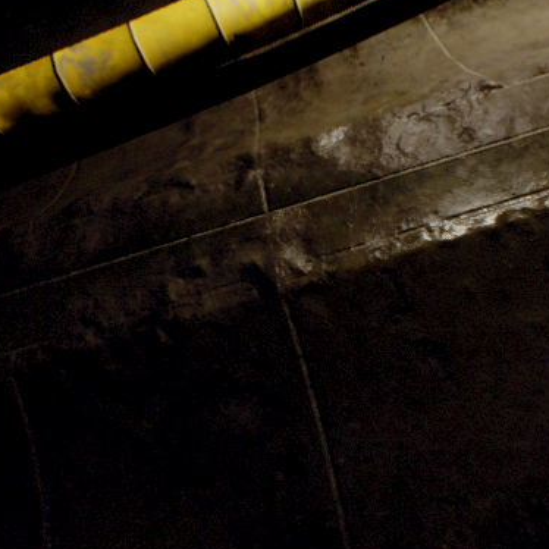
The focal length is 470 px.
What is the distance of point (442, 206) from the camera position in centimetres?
199

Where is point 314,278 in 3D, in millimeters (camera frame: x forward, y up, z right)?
(2027, -11, 181)

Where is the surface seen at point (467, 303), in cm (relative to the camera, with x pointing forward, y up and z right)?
(192, -12, 82)

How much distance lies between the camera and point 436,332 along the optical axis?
194 cm

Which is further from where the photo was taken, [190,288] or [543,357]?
[190,288]

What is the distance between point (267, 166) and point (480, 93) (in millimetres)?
1135

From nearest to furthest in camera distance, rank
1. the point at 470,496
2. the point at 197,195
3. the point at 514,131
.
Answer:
the point at 470,496 → the point at 514,131 → the point at 197,195

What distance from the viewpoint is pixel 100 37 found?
2850 millimetres

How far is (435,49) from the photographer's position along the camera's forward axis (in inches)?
110

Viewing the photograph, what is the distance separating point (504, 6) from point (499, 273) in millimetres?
2103

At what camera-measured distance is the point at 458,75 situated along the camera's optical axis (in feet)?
8.02

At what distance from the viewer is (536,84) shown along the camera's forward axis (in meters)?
2.11

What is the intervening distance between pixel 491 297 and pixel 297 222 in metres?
0.92

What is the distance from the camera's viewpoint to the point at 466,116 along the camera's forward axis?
215 centimetres

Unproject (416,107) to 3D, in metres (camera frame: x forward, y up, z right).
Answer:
(2.27, 0.85, 0.72)

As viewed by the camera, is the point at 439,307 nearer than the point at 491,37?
Yes

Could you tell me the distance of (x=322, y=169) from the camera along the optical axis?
7.45 feet

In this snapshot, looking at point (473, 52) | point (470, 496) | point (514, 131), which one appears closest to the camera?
point (470, 496)

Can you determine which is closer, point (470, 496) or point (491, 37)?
point (470, 496)

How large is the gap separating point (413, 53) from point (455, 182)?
51.6 inches

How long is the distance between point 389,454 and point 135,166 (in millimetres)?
2169

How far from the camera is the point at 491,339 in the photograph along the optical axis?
189cm

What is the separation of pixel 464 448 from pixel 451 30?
2556 millimetres
